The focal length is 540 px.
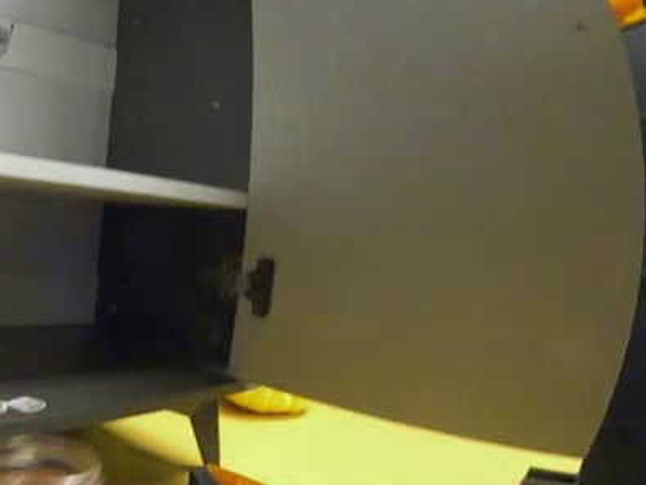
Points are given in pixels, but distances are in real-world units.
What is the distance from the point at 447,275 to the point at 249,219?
224mm

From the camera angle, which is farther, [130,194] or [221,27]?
[221,27]

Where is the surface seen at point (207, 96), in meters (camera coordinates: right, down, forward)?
(-0.126, -0.194, 0.589)

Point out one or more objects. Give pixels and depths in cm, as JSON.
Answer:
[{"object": "cabinet", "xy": [64, 124], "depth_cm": 63.3}]

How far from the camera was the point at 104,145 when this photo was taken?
2.282ft

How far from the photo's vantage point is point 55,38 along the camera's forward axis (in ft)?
1.99

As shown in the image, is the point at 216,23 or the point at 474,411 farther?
the point at 216,23

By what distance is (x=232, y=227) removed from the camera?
55.4 cm

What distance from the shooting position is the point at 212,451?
0.56 m

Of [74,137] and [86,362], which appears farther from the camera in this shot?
[74,137]

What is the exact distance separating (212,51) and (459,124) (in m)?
0.33

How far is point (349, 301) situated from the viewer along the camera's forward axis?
472 mm

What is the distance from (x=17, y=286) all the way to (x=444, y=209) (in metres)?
0.52

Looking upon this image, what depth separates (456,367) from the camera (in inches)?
16.09

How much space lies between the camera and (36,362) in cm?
45.8

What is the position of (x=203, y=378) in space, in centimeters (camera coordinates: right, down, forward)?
(-11.5, 15.9, 51.7)

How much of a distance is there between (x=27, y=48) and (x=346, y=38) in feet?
1.39

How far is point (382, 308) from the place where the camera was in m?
0.45
